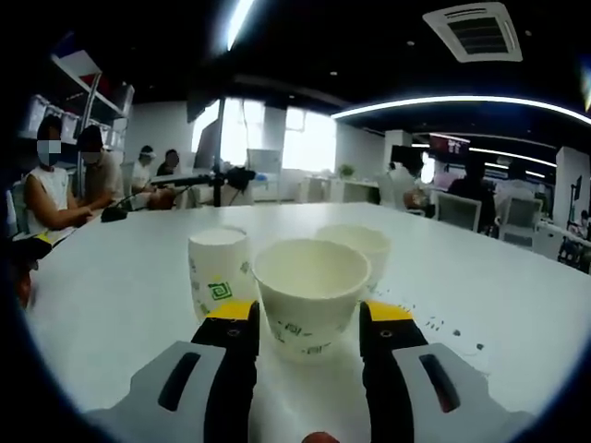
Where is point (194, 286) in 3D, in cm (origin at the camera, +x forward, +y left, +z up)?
(13.3, 9.2, -5.9)

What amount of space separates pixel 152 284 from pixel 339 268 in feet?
0.740

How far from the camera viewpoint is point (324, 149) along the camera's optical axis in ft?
18.433

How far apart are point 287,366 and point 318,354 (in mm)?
27

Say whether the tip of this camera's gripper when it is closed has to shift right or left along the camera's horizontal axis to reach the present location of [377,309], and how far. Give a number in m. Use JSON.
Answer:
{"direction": "right", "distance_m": 0.027}

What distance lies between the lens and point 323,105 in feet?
15.826

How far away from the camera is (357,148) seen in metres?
6.191

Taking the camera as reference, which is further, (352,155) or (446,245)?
(352,155)

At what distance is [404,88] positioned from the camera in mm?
2909

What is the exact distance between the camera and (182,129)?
3601 mm

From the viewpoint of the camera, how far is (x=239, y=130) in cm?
428.3

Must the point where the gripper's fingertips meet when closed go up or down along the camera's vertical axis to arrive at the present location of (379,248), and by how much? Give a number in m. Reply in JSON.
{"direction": "up", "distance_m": 0.025}

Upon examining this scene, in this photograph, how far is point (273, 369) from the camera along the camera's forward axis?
11.0 centimetres

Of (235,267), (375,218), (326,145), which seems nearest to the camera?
(235,267)

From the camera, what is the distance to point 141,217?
429 millimetres

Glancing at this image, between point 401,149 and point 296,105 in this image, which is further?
point 296,105

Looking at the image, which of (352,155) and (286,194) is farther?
(352,155)

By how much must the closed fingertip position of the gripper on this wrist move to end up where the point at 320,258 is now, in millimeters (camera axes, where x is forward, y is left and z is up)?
(15, 1, 22)

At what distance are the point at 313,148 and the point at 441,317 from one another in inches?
222.65

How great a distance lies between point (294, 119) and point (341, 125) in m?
1.650

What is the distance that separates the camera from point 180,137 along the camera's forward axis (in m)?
3.621

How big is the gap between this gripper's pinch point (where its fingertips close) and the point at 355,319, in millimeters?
75

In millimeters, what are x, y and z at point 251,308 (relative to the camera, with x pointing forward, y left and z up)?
(96, 31, -52)

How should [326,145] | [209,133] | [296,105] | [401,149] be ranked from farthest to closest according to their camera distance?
1. [326,145]
2. [296,105]
3. [401,149]
4. [209,133]

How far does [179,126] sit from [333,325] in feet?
16.576

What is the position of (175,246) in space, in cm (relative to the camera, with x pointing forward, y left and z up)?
(29.3, 23.8, -6.0)

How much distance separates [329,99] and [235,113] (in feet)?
7.703
